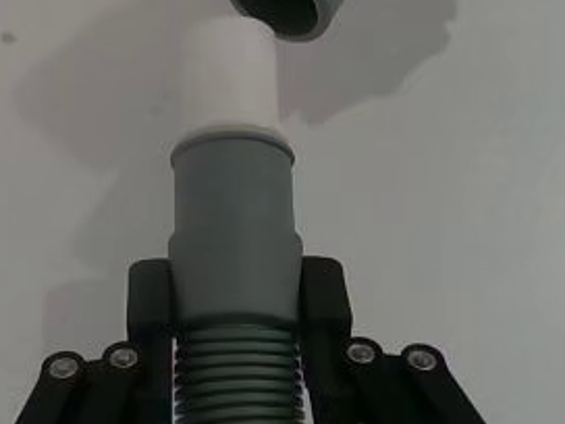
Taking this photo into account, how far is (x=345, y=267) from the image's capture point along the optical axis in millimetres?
213

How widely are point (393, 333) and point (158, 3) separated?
4.75 inches

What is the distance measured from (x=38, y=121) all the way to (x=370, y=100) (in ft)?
0.310

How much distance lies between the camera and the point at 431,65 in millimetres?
246

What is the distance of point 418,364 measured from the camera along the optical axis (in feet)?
0.472

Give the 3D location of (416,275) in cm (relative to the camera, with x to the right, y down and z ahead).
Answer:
(3.4, 1.6, 21.4)

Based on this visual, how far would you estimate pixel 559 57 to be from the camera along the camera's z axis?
0.832 feet

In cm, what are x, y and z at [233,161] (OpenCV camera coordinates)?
(-0.9, -1.0, 15.5)

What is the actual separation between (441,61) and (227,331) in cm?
13.3

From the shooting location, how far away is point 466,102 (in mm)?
242

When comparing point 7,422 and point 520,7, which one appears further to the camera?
point 520,7

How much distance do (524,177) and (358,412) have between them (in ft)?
0.377

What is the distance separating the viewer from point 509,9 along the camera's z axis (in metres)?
0.260

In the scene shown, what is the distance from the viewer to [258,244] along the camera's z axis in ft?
0.499

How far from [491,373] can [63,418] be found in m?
0.114

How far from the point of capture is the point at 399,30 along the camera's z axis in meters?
0.252

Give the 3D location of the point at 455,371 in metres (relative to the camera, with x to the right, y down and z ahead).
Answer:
(0.042, 0.038, 0.204)

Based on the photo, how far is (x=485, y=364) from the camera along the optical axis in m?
0.206

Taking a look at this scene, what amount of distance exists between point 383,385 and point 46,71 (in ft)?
0.464
